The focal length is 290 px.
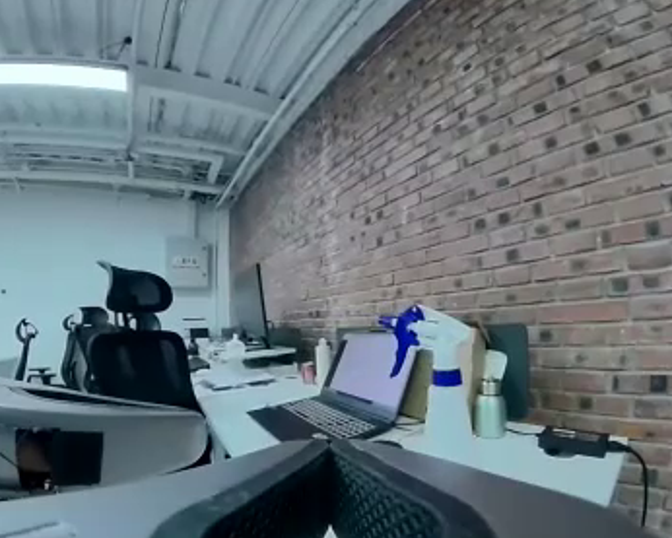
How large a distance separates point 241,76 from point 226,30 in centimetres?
41.5

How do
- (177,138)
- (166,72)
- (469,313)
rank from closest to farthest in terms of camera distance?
1. (469,313)
2. (166,72)
3. (177,138)

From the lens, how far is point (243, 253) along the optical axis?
2770 mm

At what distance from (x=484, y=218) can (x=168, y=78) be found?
214.0cm

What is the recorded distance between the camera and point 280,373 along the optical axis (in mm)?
1342

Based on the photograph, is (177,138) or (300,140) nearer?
(300,140)

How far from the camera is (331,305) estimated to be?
1.482 m

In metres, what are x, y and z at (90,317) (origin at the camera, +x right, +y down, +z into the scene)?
(-2.058, 0.381, 2.008)

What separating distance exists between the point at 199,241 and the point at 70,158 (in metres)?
1.627

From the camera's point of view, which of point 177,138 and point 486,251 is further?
point 177,138

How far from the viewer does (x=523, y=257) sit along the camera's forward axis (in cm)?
72.6

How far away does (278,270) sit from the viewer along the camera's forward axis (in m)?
2.043

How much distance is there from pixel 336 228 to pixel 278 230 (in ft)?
2.402

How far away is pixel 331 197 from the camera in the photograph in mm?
1545

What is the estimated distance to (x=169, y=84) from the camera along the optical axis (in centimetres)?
167.6

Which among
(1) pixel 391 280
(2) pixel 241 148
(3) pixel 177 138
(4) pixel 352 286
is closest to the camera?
(1) pixel 391 280

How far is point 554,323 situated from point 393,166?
83.3 centimetres

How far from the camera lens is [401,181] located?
3.709ft

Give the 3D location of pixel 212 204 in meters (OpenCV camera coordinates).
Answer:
(-1.451, -0.768, 3.288)

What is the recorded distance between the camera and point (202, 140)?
240.8 centimetres

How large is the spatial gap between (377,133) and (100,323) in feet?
8.140

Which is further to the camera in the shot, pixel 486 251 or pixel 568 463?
pixel 486 251

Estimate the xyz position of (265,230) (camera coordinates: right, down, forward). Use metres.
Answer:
(-0.569, -0.315, 2.317)
